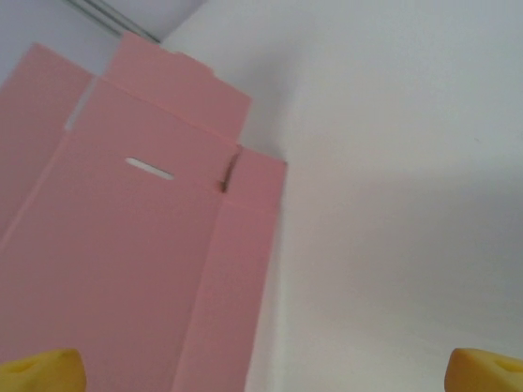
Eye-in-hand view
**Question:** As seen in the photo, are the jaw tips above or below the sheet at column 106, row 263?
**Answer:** The jaw tips appear below the sheet at column 106, row 263 in the photo.

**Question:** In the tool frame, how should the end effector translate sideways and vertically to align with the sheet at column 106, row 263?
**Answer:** You'd move 3.4 in left and 1.2 in down.

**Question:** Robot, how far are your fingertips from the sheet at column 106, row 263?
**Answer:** Around 5.3 in, I'd say.

